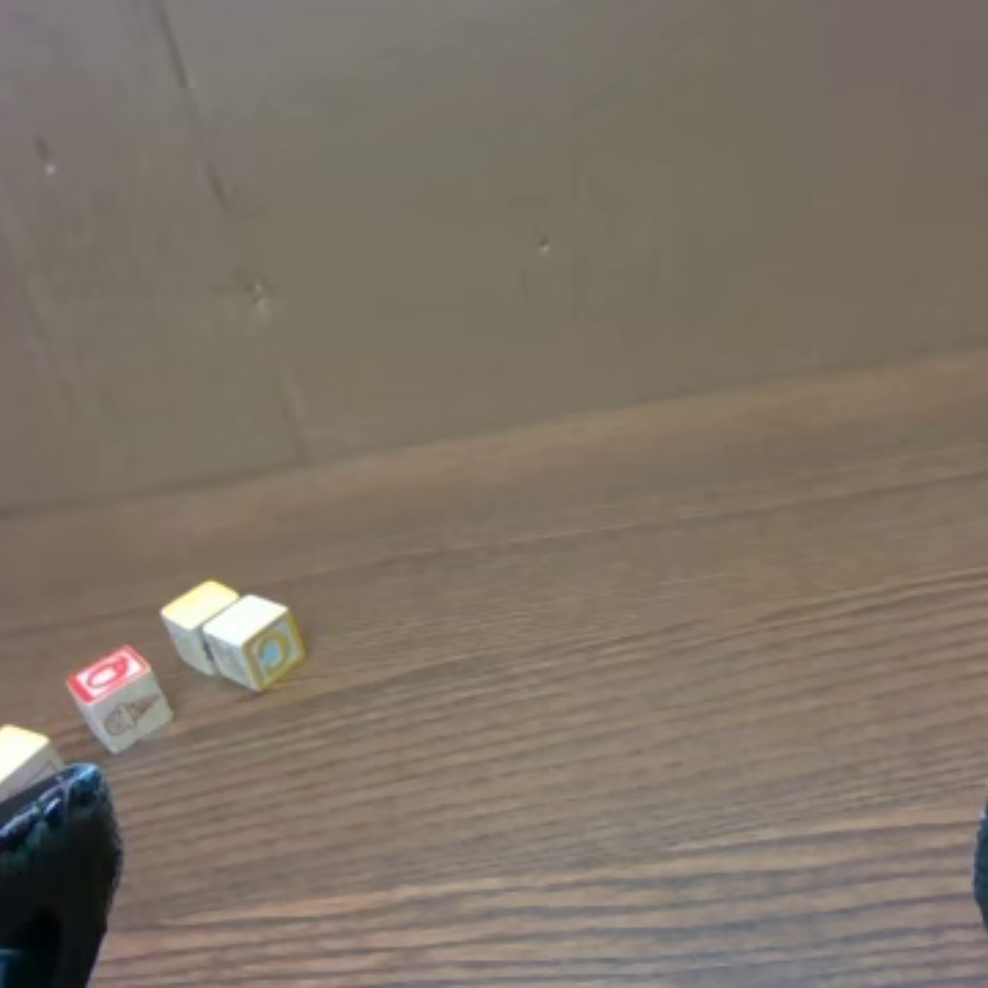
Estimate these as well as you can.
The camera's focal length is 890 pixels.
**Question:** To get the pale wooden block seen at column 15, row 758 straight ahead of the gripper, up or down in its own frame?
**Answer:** down

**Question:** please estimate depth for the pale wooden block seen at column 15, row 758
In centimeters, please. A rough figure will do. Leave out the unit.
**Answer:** 35

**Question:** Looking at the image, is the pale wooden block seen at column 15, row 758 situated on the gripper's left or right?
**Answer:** left

